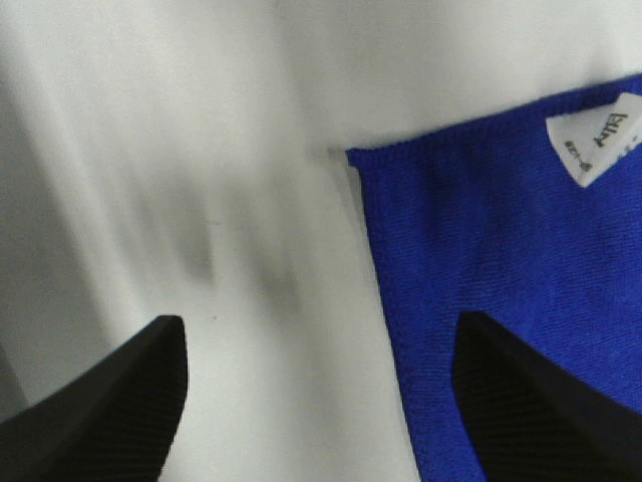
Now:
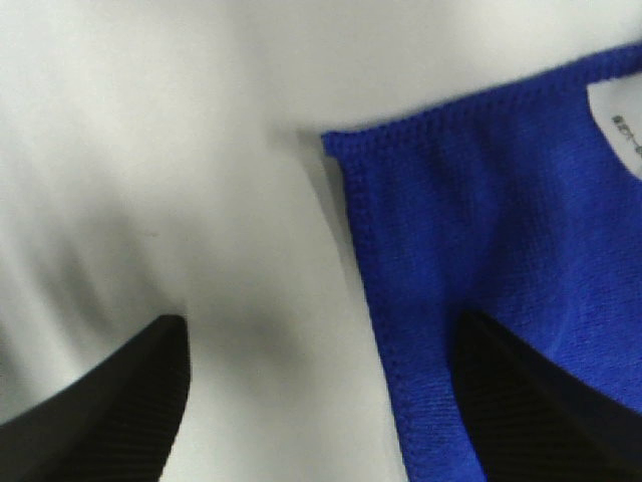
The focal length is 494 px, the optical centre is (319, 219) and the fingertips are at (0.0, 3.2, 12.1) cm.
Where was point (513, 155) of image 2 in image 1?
[490, 169]
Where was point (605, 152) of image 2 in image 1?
[561, 168]
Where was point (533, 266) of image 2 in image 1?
[508, 256]
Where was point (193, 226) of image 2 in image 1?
[246, 219]
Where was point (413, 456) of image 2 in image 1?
[414, 414]
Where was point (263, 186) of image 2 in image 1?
[300, 190]
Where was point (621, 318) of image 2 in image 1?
[583, 303]
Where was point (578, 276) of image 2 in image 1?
[546, 266]
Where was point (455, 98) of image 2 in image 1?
[446, 126]
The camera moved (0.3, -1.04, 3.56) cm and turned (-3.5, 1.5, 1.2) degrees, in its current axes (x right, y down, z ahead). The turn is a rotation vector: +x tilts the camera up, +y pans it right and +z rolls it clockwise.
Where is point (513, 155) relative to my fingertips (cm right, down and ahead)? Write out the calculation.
Match in image 1: (490, 169)
Lens distortion: small
Corrected for the turn = (490, 169) rotated by (3.5, -1.5, -1.2) degrees = (476, 135)
Parallax in x = 476 - 513 = -37 px
Pixels from centre = 476 - 319 = 157 px
Depth = (focal length * move right - pixels from centre * move ahead) / parallax = (494 * 0.3 - 157 * 3.56) / (-37) = (148.2 - 558.92) / (-37) = -410.72 / (-37) = 11.1 cm
Right of the camera = (x - centre x) * depth / focal length = (513 - 319) * 11.1 / 494 = 4.4 cm
Down from the camera = (y - centre y) * depth / focal length = (155 - 219) * 11.1 / 494 = -1.4 cm
Offset = (right, down, depth) - fingertips = (4.4, -1.4, 11.1) - (0.0, 3.2, 12.1) = (4.4, -4.6, -1.0) cm
Would the fingertips close on that exact spot? no
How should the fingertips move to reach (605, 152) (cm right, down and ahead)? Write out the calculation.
Match in image 1: (561, 168)
Lens distortion: small
Corrected for the turn = (561, 168) rotated by (3.5, -1.5, -1.2) degrees = (546, 133)
Parallax in x = 546 - 605 = -59 px
Pixels from centre = 546 - 319 = 227 px
Depth = (focal length * move right - pixels from centre * move ahead) / parallax = (494 * 0.3 - 227 * 3.56) / (-59) = (148.2 - 808.12) / (-59) = -659.92 / (-59) = 11.2 cm
Right of the camera = (x - centre x) * depth / focal length = (605 - 319) * 11.2 / 494 = 6.5 cm
Down from the camera = (y - centre y) * depth / focal length = (152 - 219) * 11.2 / 494 = -1.5 cm
Offset = (right, down, depth) - fingertips = (6.5, -1.5, 11.2) - (0.0, 3.2, 12.1) = (6.5, -4.7, -0.9) cm
Would the fingertips close on that exact spot? no
